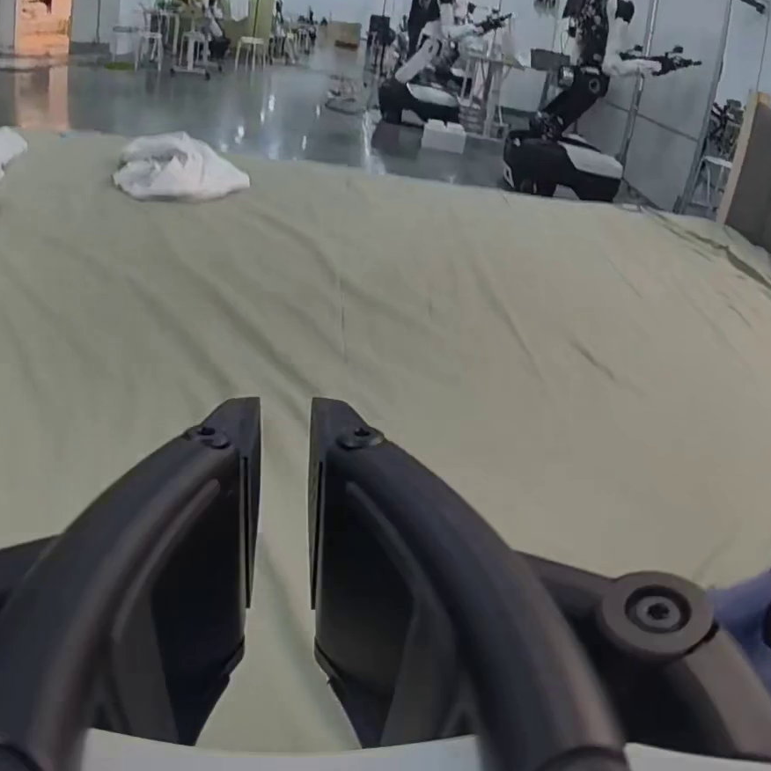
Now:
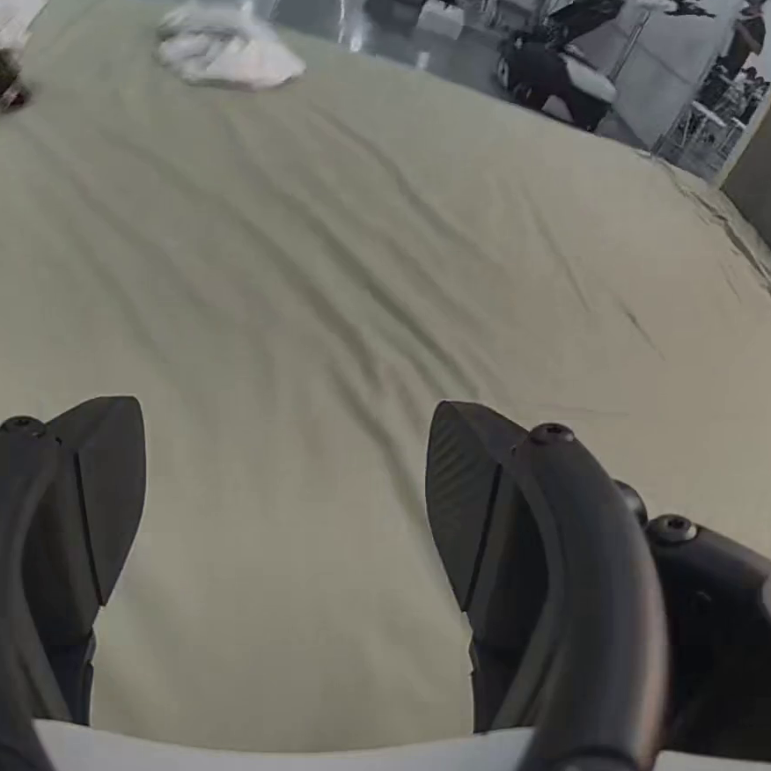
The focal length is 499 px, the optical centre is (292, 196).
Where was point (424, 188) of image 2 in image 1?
[346, 263]
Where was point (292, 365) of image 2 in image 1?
[154, 404]
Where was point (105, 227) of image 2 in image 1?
[24, 302]
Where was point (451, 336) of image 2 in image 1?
[338, 384]
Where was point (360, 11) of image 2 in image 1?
[368, 144]
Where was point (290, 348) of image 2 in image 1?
[156, 391]
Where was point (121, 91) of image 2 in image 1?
[72, 208]
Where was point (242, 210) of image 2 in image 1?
[149, 289]
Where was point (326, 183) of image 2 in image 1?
[240, 266]
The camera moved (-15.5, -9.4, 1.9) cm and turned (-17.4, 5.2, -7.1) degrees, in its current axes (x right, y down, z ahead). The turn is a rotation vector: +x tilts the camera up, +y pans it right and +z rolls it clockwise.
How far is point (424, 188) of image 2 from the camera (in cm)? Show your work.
Same point in image 1: (346, 263)
Lens distortion: small
Without the rotation = (346, 263) rotated by (17.4, -5.2, 7.1) degrees = (301, 114)
Disparity in x = 301 - 424 = -123 px
Pixels from centre = 301 - 292 = 9 px
Depth = (focal length * move right - pixels from centre * move ahead) / disparity = (499 * (-15.5) - 9 * 1.9) / (-123) = (-7734.5 - 17.1) / (-123) = -7751.6 / (-123) = 63.0 cm
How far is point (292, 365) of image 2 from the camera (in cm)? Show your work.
Same point in image 1: (154, 404)
Lens distortion: too large to triangulate
Depth ~ 36.2 cm
